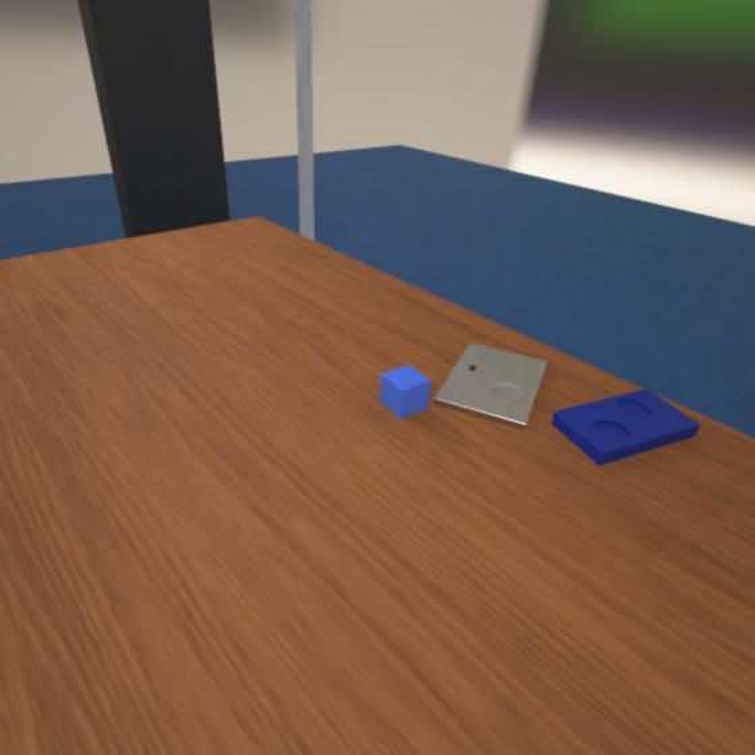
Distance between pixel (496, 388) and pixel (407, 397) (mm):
123 mm
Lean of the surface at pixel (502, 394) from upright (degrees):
83°
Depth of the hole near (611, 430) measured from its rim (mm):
4 mm
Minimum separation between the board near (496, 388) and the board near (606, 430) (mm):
23 mm
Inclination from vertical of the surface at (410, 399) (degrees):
0°
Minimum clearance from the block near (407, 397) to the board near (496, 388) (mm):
11 mm
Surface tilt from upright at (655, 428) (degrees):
90°
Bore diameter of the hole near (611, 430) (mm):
36 mm
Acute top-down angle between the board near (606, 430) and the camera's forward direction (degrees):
65°
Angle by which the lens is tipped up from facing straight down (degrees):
58°
